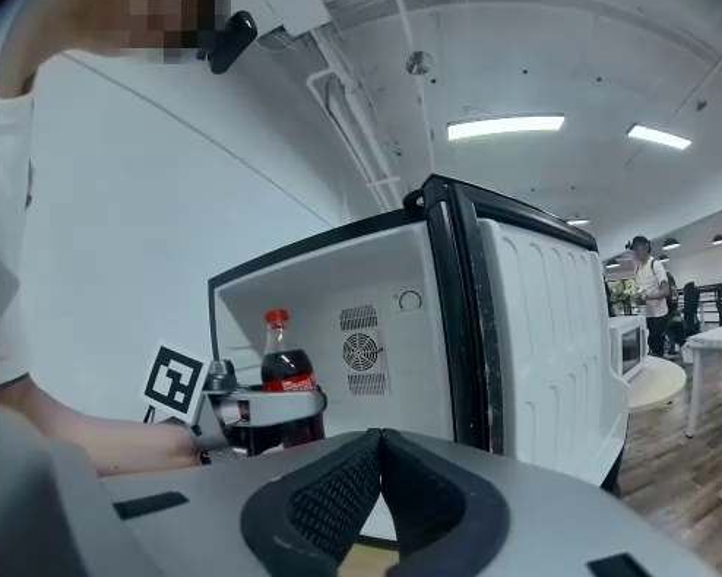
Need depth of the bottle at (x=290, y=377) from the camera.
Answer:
about 9.0 inches
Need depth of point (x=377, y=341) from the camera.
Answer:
about 17.9 inches
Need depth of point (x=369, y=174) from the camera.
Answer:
about 91.3 inches
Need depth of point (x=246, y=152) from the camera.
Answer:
about 47.1 inches
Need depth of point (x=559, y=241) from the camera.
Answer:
about 10.0 inches
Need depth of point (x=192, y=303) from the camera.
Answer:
about 31.2 inches
